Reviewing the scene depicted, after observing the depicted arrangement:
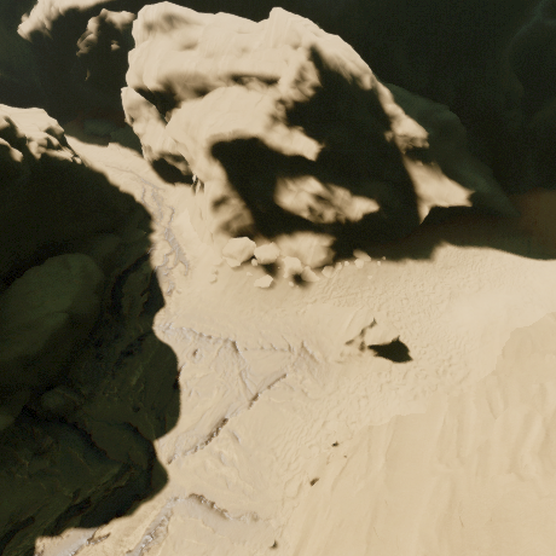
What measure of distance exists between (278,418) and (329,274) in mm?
9040

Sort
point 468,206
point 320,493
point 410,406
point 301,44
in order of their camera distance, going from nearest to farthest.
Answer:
point 320,493 < point 410,406 < point 301,44 < point 468,206

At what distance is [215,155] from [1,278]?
38.6ft

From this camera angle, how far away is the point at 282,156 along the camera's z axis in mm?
22308

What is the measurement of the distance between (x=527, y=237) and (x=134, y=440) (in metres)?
27.9

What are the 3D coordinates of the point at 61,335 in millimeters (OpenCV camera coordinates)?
(-8708, 2299, 16967)

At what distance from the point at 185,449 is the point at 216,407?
190cm

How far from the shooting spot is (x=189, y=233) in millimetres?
24548

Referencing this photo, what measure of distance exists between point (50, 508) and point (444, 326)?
18.2 metres

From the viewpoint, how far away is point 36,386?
1631 centimetres

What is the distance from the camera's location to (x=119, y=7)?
30.3 metres

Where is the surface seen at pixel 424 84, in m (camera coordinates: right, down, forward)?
(11.70, -15.40, 29.04)

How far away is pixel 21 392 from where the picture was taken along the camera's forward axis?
15.9m

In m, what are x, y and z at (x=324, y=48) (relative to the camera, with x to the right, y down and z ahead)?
(2.76, -13.23, 21.70)

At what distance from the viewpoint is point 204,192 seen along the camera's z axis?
21915mm

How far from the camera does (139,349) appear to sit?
60.4 ft

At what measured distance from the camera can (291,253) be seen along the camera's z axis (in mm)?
22302

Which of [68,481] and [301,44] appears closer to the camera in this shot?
[68,481]

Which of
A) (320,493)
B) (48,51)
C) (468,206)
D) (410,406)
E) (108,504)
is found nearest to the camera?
(320,493)

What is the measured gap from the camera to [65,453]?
14.9 m

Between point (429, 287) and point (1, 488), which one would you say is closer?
point (1, 488)

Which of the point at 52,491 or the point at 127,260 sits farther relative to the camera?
the point at 127,260

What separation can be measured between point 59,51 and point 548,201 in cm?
4169
